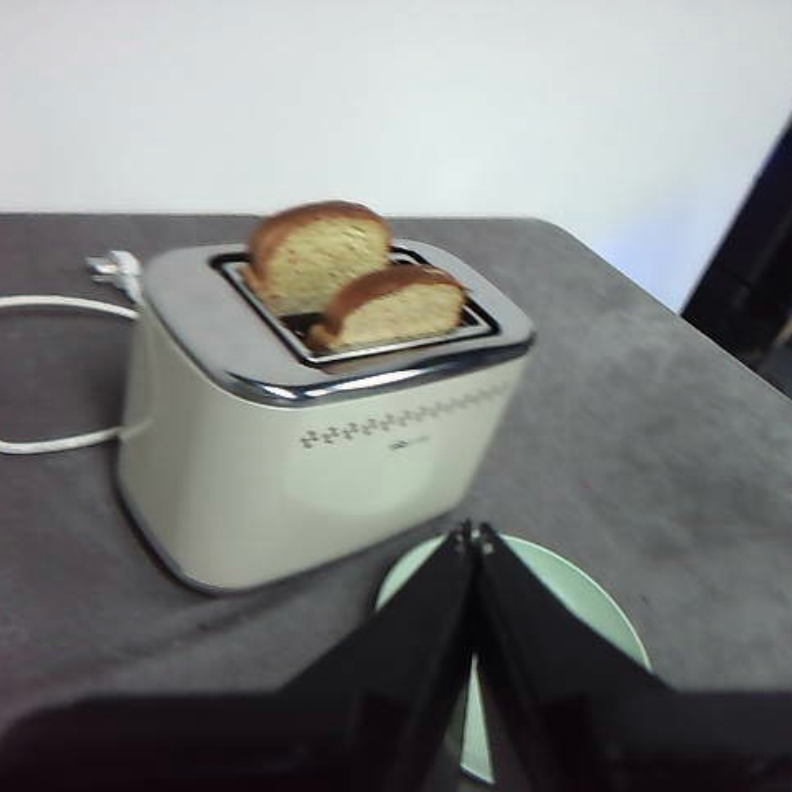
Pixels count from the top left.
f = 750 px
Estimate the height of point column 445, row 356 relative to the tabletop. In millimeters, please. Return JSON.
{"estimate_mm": 182}

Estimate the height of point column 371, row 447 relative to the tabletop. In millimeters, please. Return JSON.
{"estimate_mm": 127}

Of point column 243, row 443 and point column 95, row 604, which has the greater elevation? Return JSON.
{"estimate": "point column 243, row 443"}

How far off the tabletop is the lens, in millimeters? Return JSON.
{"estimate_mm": 418}

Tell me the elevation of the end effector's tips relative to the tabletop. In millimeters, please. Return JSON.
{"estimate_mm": 325}

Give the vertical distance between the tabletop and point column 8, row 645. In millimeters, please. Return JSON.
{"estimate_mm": 0}

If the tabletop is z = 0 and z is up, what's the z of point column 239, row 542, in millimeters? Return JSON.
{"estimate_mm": 63}

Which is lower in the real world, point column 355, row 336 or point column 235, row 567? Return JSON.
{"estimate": "point column 235, row 567"}

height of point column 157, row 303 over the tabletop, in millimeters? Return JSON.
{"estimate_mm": 177}

